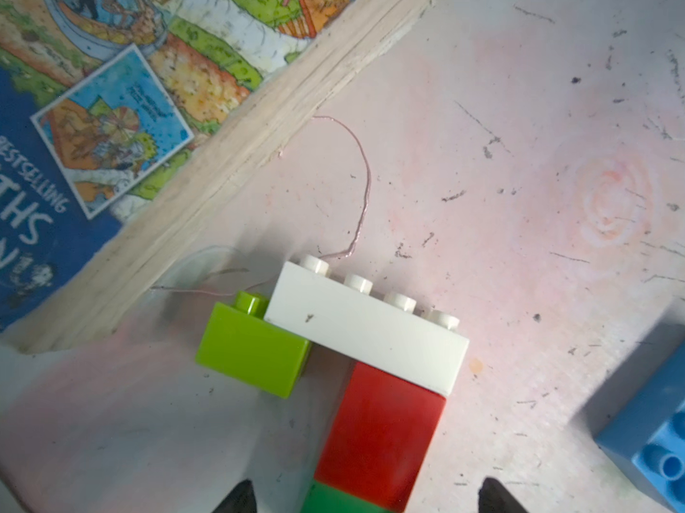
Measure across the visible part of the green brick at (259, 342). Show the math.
Physical size ≈ 3.2 cm
Endpoints: (209, 322), (305, 360)
Apparent size = √((305 - 209)² + (360 - 322)²) = 103 px
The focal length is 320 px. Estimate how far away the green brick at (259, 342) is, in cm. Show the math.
Distance from the camera = focal length × physical size / apparent size = 320 × 3.2 / 103 = 9.9 cm
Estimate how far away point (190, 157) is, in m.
0.093
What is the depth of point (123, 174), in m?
0.093
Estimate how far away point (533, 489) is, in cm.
13.7
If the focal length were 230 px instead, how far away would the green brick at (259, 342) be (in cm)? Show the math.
Distance from the camera = focal length × physical size / apparent size = 230 × 3.2 / 103 = 7.1 cm
